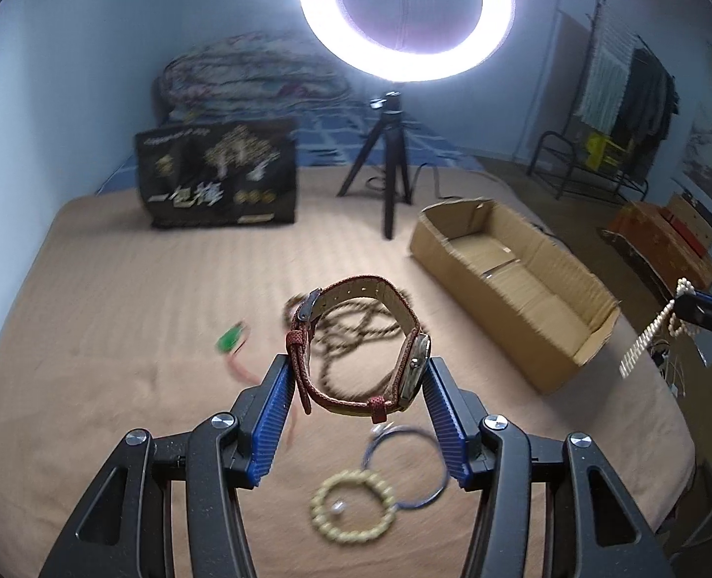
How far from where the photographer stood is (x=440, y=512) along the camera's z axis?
18.2cm

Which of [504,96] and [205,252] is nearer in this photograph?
[205,252]

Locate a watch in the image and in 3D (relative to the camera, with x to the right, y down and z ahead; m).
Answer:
[355,339], at (-0.001, 0.049, 0.290)

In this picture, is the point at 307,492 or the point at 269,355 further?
the point at 269,355

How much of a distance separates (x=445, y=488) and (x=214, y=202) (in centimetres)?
42.2

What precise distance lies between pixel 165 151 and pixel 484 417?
0.438 meters

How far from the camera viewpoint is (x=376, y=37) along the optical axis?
0.899ft

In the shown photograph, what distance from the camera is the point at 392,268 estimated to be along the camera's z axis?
1.223 ft

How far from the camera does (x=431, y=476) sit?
203 millimetres

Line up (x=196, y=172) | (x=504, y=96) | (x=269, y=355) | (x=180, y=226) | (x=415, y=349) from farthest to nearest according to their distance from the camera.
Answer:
(x=504, y=96) → (x=180, y=226) → (x=196, y=172) → (x=269, y=355) → (x=415, y=349)

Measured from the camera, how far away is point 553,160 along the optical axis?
1912 millimetres

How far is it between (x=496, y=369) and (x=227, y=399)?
25.9 centimetres

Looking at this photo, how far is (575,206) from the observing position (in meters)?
1.544

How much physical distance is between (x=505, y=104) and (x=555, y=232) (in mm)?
1016

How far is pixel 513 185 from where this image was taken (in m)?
1.569

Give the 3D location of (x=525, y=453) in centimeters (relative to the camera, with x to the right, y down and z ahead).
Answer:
(4.3, 4.2, 6.1)

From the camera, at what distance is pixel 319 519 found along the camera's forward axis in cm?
17.1

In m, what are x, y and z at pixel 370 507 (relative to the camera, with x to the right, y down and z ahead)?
(0.011, 0.162, 0.183)
